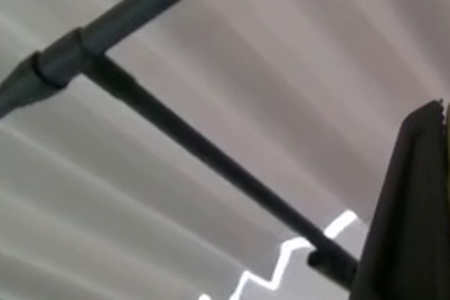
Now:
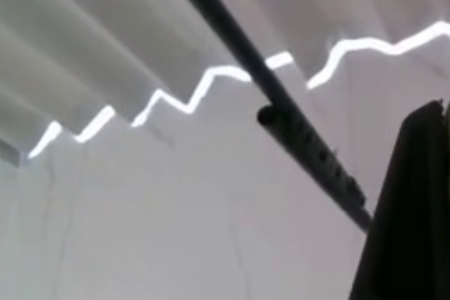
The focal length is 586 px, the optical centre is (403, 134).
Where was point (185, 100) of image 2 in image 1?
[268, 277]
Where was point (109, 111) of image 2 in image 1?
[205, 298]
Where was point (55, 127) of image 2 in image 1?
out of view
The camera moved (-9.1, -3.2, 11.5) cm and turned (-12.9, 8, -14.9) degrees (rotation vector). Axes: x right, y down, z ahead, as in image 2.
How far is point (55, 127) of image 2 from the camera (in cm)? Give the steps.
Match in image 1: out of view, so can't triangulate
Depth by eye ≈ 167.4 cm
